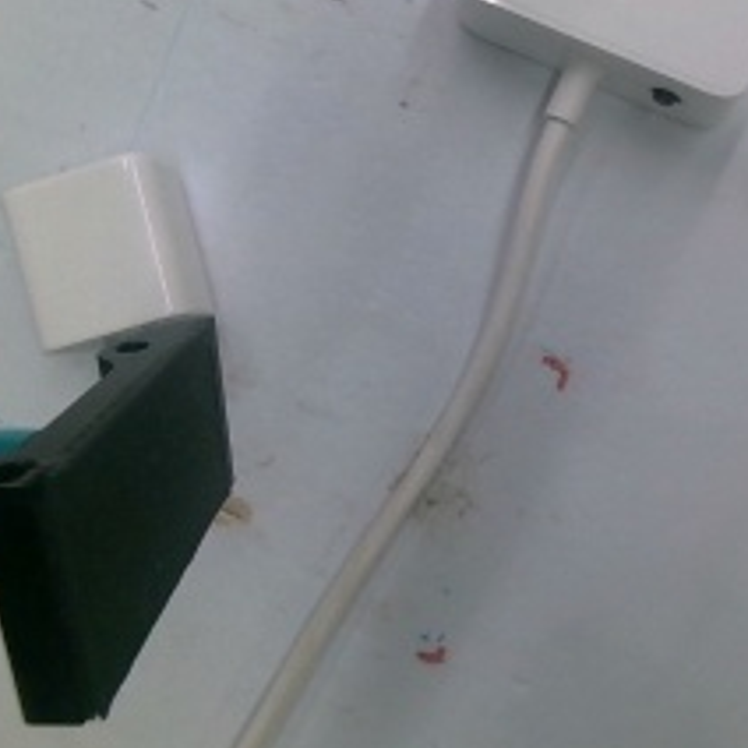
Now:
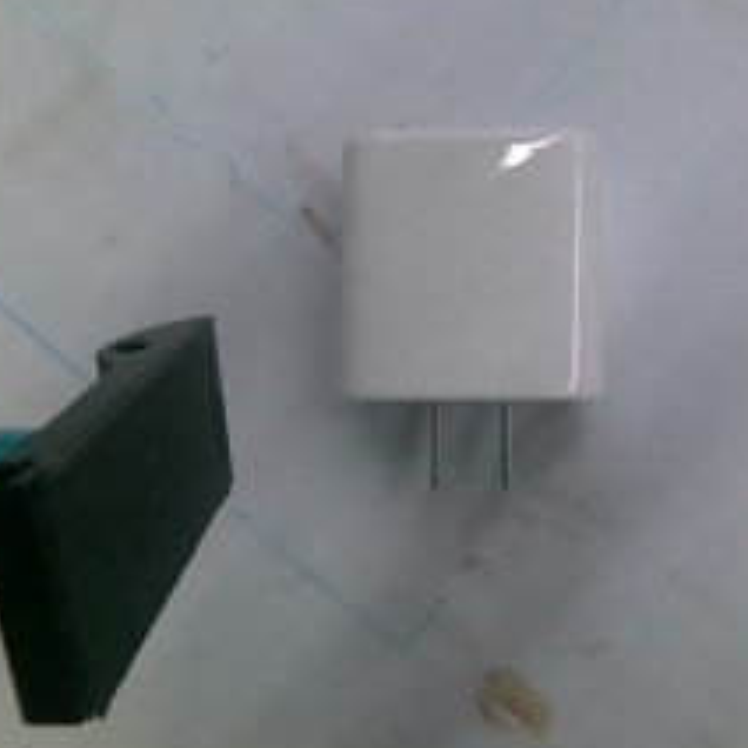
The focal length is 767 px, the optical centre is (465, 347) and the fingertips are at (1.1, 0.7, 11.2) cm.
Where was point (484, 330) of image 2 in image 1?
[109, 290]
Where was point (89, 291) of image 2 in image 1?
out of view
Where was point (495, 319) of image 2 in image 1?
[112, 281]
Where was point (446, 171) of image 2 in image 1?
[58, 201]
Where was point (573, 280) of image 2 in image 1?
[151, 244]
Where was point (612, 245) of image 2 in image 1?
[211, 206]
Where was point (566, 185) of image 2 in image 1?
[128, 188]
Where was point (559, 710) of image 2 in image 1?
[255, 505]
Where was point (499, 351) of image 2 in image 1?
[120, 300]
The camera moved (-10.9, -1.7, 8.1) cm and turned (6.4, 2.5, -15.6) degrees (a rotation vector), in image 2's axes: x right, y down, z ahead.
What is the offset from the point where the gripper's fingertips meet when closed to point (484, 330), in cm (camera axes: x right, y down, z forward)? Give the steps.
Match in image 1: (109, 290)
Lens distortion: small
With the camera's turn undone = (109, 290) rotated by (-6.4, -2.5, 15.6) degrees = (89, 275)
Disparity in x = 89 − 484 = -395 px
Pixels from centre = 89 − 465 = -376 px
Depth = (focal length × move right − pixels from centre × move ahead) / disparity = (767 × (-10.9) − (-376) × 8.1) / (-395) = (-8360.3 − (-3045.6)) / (-395) = -5314.7 / (-395) = 13.5 cm
Right of the camera = (x − centre x) × depth / focal length = (484 − 465) × 13.5 / 767 = 0.3 cm
Down from the camera = (y − centre y) × depth / focal length = (330 − 347) × 13.5 / 767 = -0.3 cm
Offset = (right, down, depth) − fingertips = (0.3, -0.3, 13.5) − (1.1, 0.7, 11.2) = (-0.8, -1.0, 2.3) cm
Between the fingers? no
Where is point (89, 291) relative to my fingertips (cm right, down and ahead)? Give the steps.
Match in image 1: out of view, so can't triangulate
Estimated depth ≈ 16.2 cm
Right of the camera = (x − centre x) × depth / focal length = (89 − 465) × 16.2 / 767 = -7.9 cm
Down from the camera = (y − centre y) × depth / focal length = (291 − 347) × 16.2 / 767 = -1.2 cm
Offset = (right, down, depth) − fingertips = (-7.9, -1.2, 16.2) − (1.1, 0.7, 11.2) = (-9.0, -1.9, 5.0) cm
Between the fingers? no
